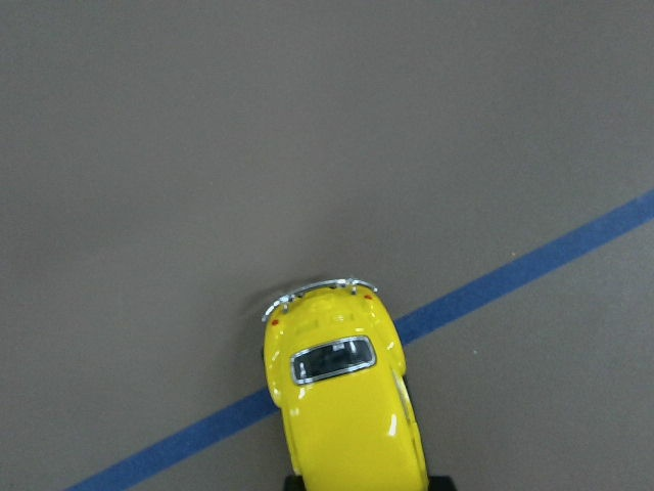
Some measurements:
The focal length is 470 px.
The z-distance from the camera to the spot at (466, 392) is 7.3 inches.
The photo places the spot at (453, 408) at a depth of 7.3 inches.
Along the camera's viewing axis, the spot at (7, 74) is 7.5 inches out.
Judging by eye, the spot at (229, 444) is 7.2 inches from the camera.
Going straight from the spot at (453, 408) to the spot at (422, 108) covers 4.7 inches.
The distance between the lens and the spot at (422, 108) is 7.5 inches.
